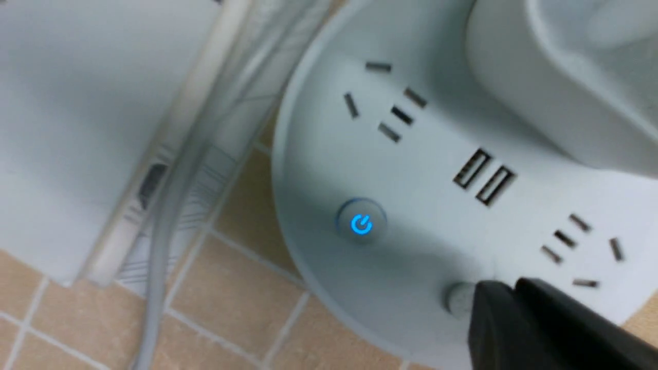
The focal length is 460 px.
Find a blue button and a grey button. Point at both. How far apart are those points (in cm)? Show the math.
Blue button: pixel (361, 224), depth ~ 15.3 cm
Grey button: pixel (456, 298), depth ~ 15.5 cm
Gap across the image ~ 4.0 cm
Depth gap = 15.5 - 15.3 = 0.2 cm
Straight-line distance = sqrt(gap across the image**2 + depth gap**2) = sqrt(4.0**2 + 0.2**2) = 4.0 cm
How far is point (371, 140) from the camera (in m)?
0.149
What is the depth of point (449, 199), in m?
0.151
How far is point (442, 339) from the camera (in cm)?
16.0
